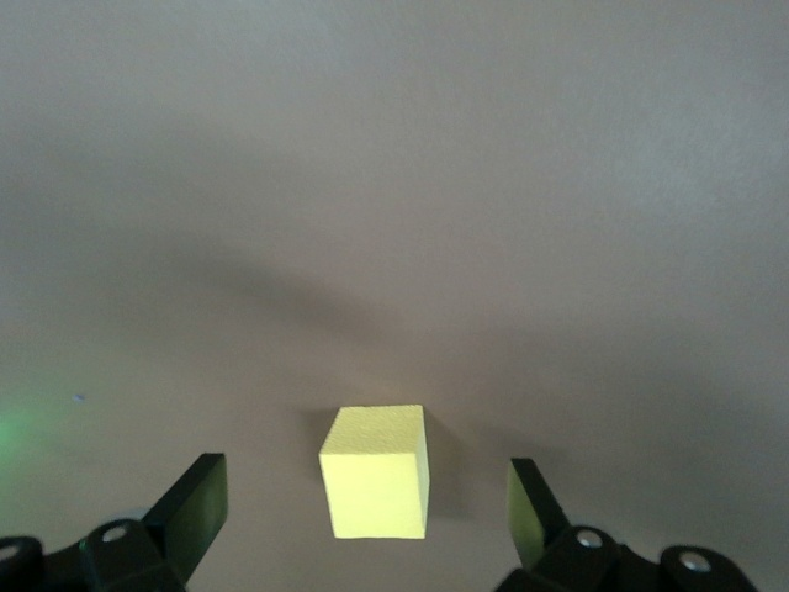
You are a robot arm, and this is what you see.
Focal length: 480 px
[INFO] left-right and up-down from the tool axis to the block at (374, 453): 0.4 cm left / 3.9 cm down
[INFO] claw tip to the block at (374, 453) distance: 12.4 cm
